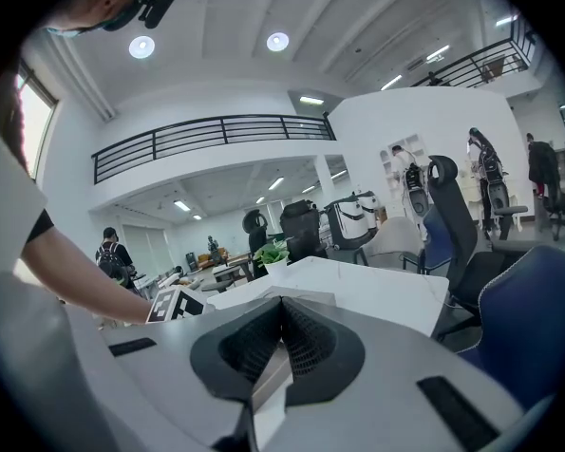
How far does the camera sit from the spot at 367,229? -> It's roughly 278.4 centimeters from the lens.
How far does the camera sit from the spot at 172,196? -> It's roughly 325.7 centimeters from the lens.
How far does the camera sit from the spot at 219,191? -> It's roughly 426.9 centimeters from the lens.
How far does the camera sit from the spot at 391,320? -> It's roughly 23.3 centimeters from the lens.
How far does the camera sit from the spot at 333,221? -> It's roughly 290.7 centimeters from the lens.
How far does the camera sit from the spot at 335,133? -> It's roughly 358.3 centimeters from the lens.
